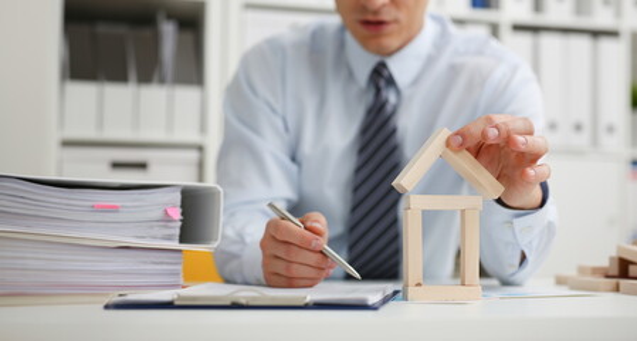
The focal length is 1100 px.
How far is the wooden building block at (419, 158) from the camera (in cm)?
108.9
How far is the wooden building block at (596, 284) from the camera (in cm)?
125.9
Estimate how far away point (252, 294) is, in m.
0.97
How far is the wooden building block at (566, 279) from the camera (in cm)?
140.2
